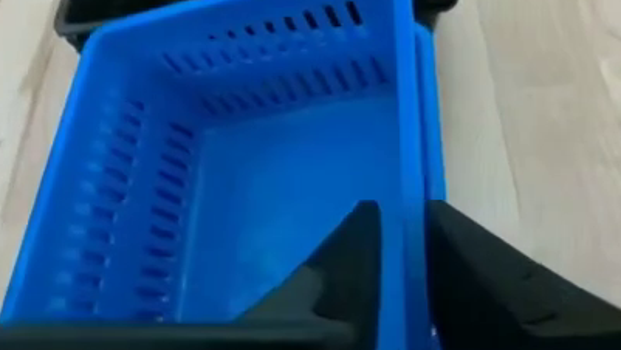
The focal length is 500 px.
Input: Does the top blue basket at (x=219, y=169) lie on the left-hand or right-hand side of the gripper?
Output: My answer: left.
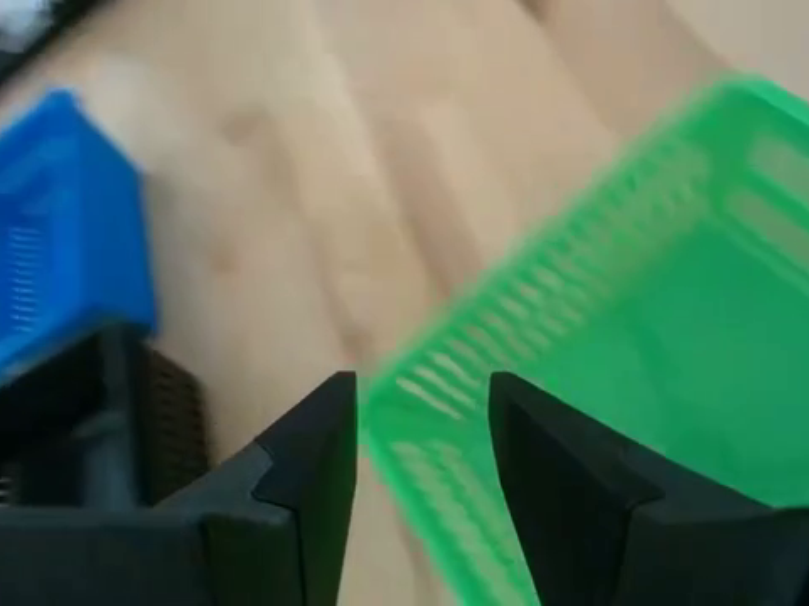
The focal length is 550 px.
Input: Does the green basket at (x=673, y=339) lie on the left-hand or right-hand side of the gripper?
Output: My answer: right.
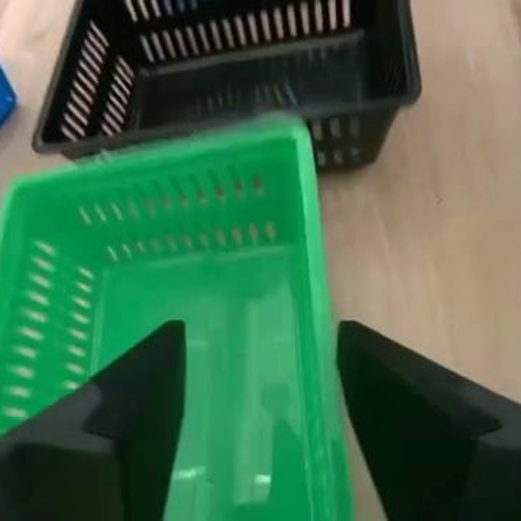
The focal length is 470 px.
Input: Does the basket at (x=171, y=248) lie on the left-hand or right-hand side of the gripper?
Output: My answer: left.
